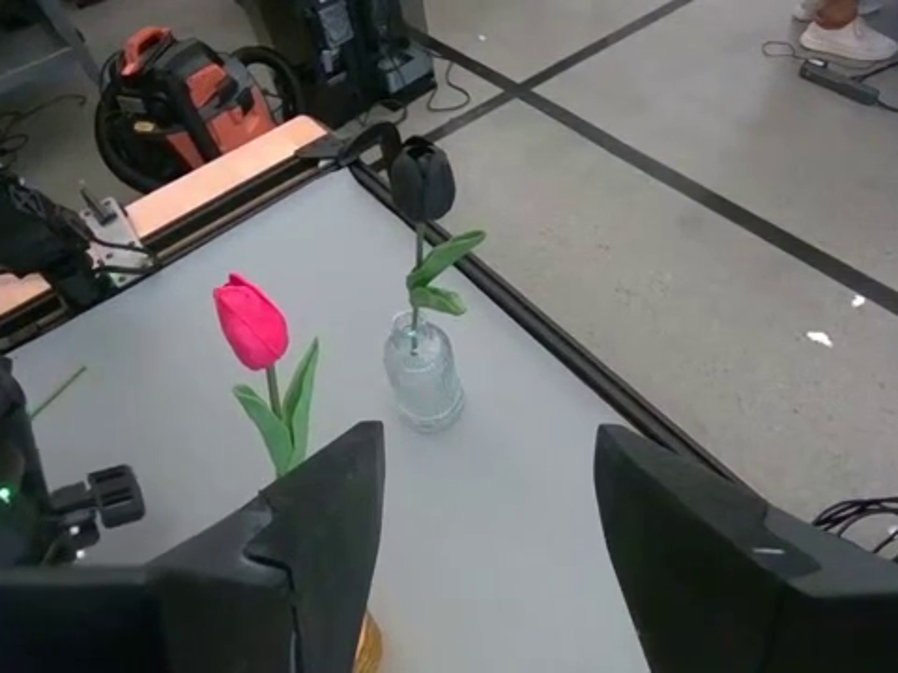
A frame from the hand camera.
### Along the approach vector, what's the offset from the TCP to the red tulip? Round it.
17 centimetres.

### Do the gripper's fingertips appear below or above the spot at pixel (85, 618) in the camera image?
The gripper's fingertips appear above the spot at pixel (85, 618) in the camera image.

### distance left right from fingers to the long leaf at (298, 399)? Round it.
Left by 8 centimetres.

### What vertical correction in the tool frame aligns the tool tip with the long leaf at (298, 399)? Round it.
You'd move 8 centimetres down.

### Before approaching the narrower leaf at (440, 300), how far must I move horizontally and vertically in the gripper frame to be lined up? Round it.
Left by 1 centimetre; down by 6 centimetres.

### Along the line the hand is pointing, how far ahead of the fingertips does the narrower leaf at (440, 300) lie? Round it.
29 centimetres.

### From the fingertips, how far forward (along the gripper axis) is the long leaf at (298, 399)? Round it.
19 centimetres.

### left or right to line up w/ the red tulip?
Left.

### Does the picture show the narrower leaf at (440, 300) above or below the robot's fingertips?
The narrower leaf at (440, 300) appears above the robot's fingertips in the picture.

